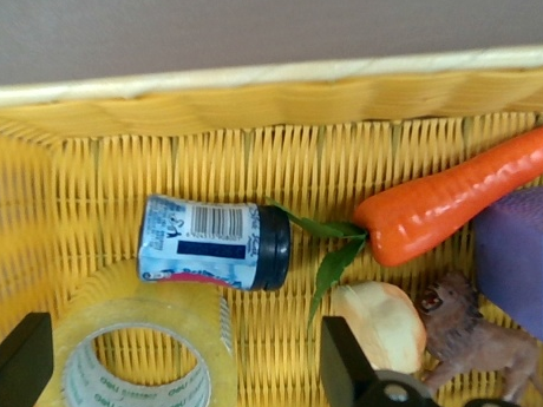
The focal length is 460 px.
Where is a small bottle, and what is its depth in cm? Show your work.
Position in the image: (213, 244)
Edges: (141, 237), (288, 250)
Size in the image = √((288 - 141)² + (250 - 237)²) = 148 px
Actual size ≈ 7.6 cm
Distance from the camera = focal length × actual size / size in the image = 460 × 7.6 / 148 = 23.6 cm
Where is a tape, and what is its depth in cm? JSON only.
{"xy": [144, 368], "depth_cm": 30.7}
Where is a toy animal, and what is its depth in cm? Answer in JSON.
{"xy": [478, 341], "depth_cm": 26.9}
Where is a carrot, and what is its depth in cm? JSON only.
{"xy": [472, 186], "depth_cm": 24.9}
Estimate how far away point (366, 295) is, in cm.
23.4
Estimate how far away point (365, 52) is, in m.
0.264
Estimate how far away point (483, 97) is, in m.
0.238
